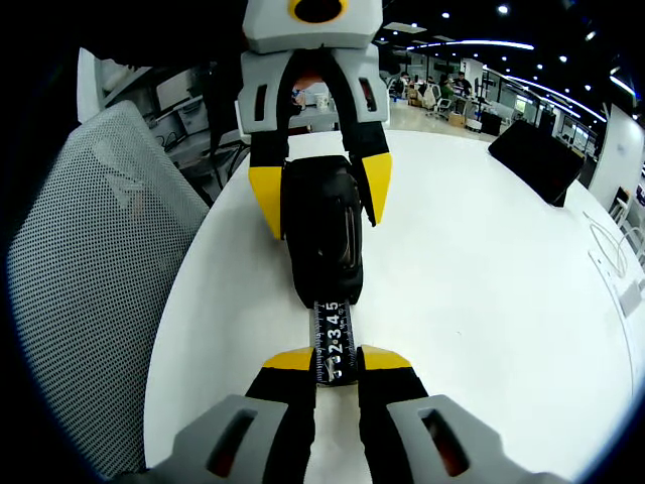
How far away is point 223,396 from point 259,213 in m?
0.190

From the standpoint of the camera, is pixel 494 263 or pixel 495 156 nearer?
pixel 494 263

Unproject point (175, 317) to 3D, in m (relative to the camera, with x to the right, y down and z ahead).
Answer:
(-0.134, 0.060, 0.141)

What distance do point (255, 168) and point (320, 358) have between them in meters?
0.118

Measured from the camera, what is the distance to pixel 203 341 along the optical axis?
0.128 metres

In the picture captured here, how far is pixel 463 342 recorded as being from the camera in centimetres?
11.8

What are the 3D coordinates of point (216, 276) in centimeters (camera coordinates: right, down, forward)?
(-10.4, 2.6, 17.1)

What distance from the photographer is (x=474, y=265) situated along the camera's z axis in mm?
162

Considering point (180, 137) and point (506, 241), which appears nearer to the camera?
point (506, 241)

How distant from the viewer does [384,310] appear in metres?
0.143

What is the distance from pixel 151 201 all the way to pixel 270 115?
182 mm

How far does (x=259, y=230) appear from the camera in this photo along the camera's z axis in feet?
0.691

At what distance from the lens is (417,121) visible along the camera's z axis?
3343 mm

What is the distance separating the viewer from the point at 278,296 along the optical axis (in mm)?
155

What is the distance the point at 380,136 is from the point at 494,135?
5422mm

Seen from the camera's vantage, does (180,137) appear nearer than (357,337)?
No

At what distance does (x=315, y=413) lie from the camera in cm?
9.6
